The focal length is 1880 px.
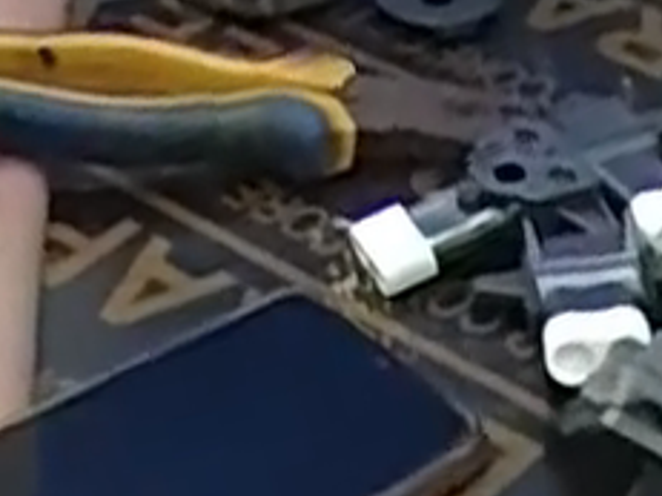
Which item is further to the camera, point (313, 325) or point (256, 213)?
point (256, 213)

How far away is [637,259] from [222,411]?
11.8cm

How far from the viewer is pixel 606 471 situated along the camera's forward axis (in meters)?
0.464

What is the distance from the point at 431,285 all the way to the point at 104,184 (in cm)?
10.3

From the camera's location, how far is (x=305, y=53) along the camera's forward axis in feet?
1.892

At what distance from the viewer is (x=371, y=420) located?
47.8 cm

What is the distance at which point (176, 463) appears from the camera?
0.469 meters

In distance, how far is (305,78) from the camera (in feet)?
1.818

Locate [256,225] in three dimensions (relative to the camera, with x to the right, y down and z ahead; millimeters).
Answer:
(-21, -7, 538)

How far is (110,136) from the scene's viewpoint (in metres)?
0.543

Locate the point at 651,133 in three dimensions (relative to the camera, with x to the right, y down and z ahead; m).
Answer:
(0.091, -0.033, 0.535)

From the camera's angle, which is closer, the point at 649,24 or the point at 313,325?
the point at 313,325

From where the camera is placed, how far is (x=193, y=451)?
470mm

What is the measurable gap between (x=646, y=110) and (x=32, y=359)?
19.2 cm

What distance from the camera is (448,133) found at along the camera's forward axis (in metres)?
0.557

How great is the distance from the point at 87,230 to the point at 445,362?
4.43 inches

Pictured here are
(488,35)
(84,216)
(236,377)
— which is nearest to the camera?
(236,377)

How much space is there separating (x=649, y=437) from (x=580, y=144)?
0.133 meters

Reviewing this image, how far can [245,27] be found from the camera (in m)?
0.608

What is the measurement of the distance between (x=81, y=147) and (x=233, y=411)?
11.1cm

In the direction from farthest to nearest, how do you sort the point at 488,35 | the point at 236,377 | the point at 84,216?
the point at 488,35, the point at 84,216, the point at 236,377

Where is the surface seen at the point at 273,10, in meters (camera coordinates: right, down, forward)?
(-0.019, -0.079, 0.622)
